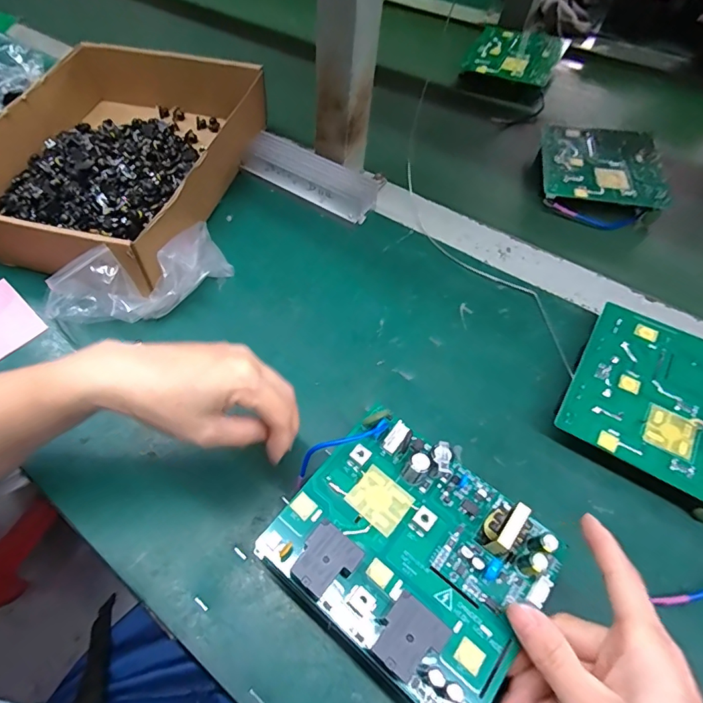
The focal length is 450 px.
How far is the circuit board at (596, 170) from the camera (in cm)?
48.2
